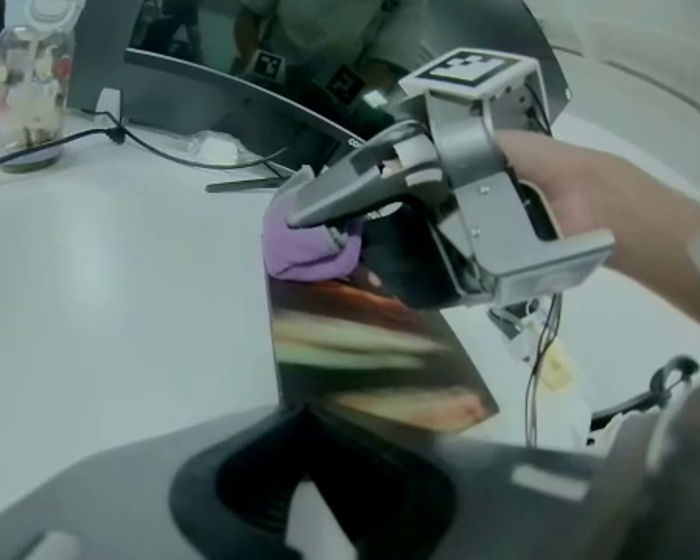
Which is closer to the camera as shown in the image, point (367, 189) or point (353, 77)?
point (367, 189)

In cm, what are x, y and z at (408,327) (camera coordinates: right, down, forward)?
(5.9, 4.7, 23.3)

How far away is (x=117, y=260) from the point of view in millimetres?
102

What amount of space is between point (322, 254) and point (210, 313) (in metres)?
0.083

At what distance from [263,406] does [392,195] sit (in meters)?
0.138

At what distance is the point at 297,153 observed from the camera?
0.378m

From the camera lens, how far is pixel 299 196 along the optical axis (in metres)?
0.157

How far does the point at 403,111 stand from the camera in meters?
0.124

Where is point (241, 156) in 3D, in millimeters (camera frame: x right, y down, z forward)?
(-148, -181, 290)

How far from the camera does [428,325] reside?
0.864 ft

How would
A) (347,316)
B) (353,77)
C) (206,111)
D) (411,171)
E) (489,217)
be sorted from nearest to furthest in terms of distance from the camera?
(489,217) → (411,171) → (347,316) → (353,77) → (206,111)

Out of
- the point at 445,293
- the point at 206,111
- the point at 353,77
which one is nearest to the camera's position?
the point at 445,293

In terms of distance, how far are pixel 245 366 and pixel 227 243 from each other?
111 mm

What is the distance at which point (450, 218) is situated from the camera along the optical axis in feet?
0.379

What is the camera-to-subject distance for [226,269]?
15.3cm

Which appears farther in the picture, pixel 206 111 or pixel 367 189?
pixel 206 111

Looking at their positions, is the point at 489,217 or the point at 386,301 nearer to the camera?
the point at 489,217

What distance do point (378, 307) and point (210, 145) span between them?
29.3cm

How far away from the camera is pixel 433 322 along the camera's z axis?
0.277 m

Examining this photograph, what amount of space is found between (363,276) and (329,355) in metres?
0.126

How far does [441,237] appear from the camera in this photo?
0.532 ft

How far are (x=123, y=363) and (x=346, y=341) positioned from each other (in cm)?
13.7

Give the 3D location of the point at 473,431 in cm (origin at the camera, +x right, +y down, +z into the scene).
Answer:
(11.2, 12.7, 17.6)
